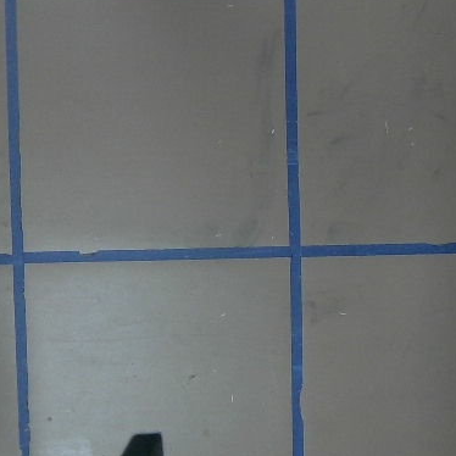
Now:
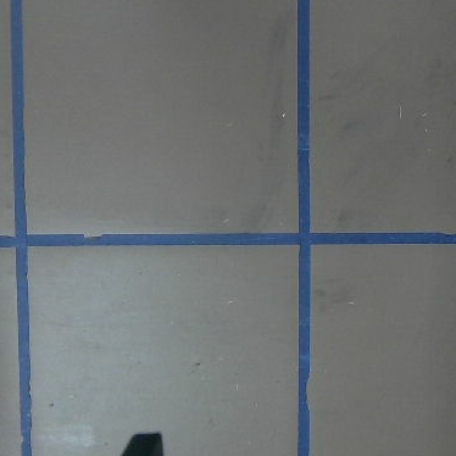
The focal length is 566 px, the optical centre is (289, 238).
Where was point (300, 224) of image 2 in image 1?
[291, 238]
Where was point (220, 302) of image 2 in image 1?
[213, 315]
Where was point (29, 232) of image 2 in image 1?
[26, 249]
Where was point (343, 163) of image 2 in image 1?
[331, 177]
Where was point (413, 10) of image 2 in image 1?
[397, 27]
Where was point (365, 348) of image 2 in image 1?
[356, 357]
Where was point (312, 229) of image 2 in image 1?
[303, 242]
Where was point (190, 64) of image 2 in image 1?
[181, 83]
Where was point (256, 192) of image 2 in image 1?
[247, 206]
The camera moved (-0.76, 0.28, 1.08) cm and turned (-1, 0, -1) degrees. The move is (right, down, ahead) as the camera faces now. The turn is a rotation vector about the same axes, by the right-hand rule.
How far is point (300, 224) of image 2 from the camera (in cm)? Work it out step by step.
Match in image 1: (291, 238)
Lens distortion: small
Corrected for the turn = (291, 238) rotated by (1, 0, 1) degrees = (291, 228)
Disparity in x = 291 - 300 = -9 px, too small to triangulate
Estimated depth: about 48.6 cm
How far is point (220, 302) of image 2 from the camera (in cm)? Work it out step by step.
Match in image 1: (213, 315)
Lens distortion: small
Corrected for the turn = (213, 315) rotated by (1, 0, 1) degrees = (212, 304)
Disparity in x = 212 - 220 = -8 px, too small to triangulate
Estimated depth: about 49.0 cm
